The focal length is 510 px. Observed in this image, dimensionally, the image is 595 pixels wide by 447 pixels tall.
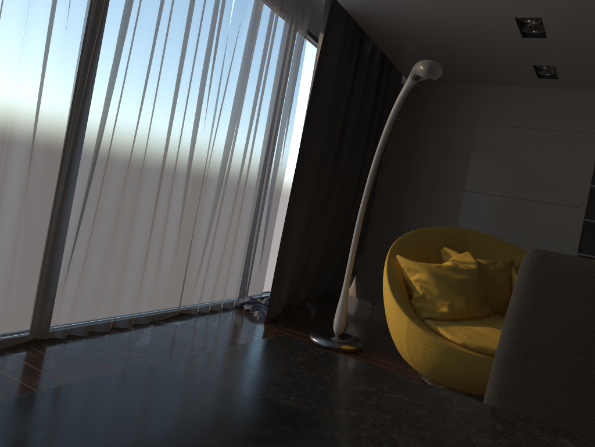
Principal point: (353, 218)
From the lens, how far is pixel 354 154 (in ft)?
16.6

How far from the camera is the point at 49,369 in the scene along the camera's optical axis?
2339 mm

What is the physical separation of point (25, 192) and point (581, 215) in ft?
14.2

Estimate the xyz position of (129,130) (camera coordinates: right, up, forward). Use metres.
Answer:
(-1.26, 0.49, 2.87)

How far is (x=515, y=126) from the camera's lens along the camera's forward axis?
5062 mm

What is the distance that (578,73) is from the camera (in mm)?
4407

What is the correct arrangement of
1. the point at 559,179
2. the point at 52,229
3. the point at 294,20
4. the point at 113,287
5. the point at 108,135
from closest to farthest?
the point at 52,229 < the point at 108,135 < the point at 113,287 < the point at 294,20 < the point at 559,179

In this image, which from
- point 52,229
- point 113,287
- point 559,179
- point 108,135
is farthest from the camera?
point 559,179

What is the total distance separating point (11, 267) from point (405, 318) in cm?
200

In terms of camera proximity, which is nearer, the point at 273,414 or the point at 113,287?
the point at 273,414

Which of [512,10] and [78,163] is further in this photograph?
[512,10]

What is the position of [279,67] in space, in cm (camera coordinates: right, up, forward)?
(-60, 121, 412)

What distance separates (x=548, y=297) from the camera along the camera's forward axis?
98 cm

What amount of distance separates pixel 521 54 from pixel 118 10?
10.0ft

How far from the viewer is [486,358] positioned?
2.82 m

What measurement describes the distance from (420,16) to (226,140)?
67.6 inches

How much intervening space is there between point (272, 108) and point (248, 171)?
56 cm

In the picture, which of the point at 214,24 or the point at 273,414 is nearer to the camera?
the point at 273,414

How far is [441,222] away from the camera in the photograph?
17.6 feet

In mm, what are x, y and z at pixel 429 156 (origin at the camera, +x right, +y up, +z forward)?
(821, 669, 5516)

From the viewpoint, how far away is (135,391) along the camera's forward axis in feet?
1.61

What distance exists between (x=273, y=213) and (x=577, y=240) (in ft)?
9.19

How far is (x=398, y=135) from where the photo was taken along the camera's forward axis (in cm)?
578
